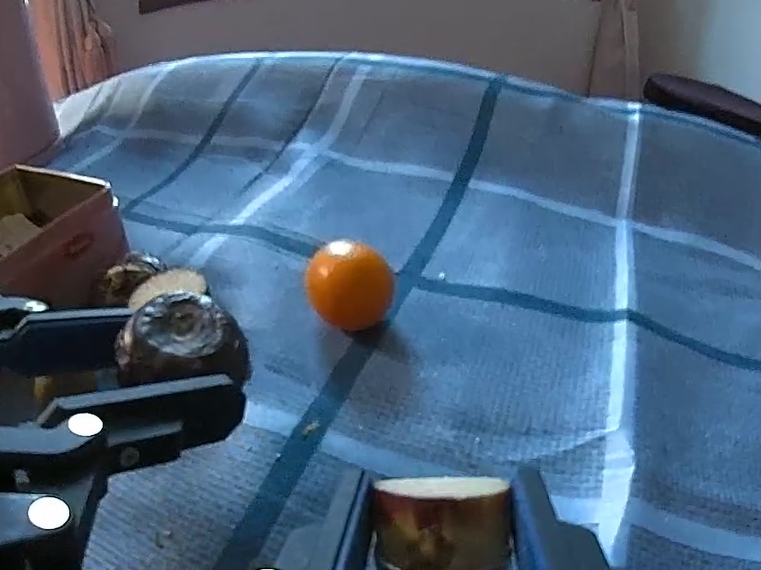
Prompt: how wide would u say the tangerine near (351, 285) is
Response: It measures about 3.8 centimeters.

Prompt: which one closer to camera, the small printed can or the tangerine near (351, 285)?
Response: The small printed can is nearer.

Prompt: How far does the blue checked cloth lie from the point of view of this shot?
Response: It's roughly 23.1 centimeters from the lens.

